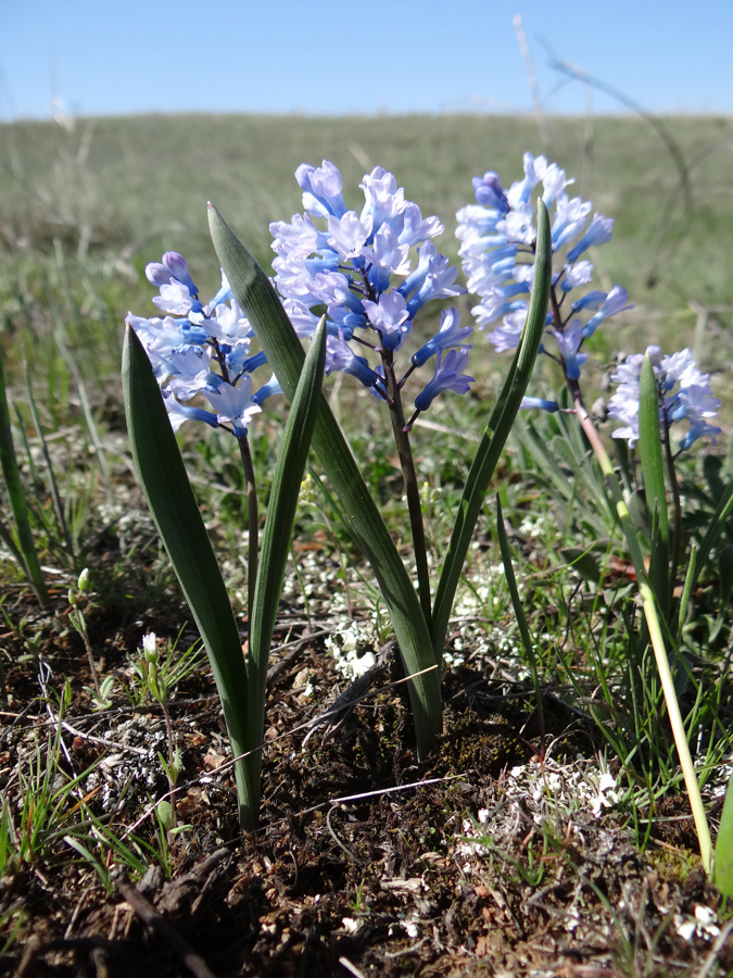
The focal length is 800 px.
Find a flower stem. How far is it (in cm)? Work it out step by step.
Pixel: (654, 627)
Edge pixels: (576, 384), (710, 870)
Size in the image = sqrt((710 - 576)^2 + (870 - 384)^2) = 504 px
Actual size ≈ 9.7 cm
Depth = focal length * actual size / size in the image = 800 * 9.7 / 504 = 15.4 cm
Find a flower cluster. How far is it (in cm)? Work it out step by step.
Pixel: (366, 279)
Edge pixels: (299, 166), (440, 390)
Size in the image = sqrt((440 - 299)^2 + (390 - 166)^2) = 265 px
Actual size ≈ 4.8 cm
Depth = focal length * actual size / size in the image = 800 * 4.8 / 265 = 14.5 cm
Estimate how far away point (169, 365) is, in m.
0.15
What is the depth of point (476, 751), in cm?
17.0
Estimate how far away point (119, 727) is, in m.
0.18
